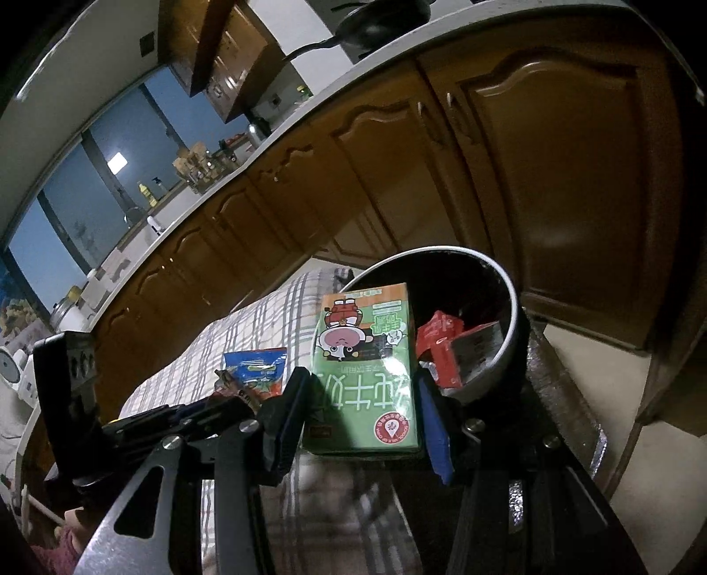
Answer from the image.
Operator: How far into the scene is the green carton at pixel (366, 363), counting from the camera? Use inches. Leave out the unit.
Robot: 4.5
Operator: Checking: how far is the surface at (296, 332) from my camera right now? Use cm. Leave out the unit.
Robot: 33.4
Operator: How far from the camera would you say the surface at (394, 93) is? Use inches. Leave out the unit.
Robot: 17.3
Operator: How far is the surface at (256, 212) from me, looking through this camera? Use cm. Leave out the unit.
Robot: 144.8
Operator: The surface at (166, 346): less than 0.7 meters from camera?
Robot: No.
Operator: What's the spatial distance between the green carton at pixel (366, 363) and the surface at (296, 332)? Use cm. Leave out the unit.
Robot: 23.5
